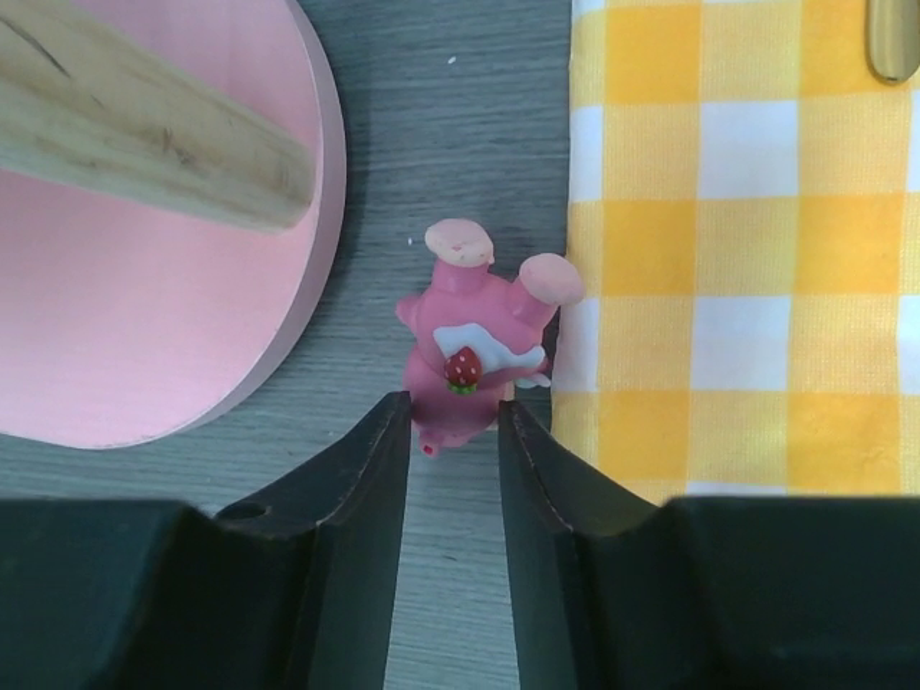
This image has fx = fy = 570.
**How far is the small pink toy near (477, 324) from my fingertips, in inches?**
Approximately 1.0 inches.

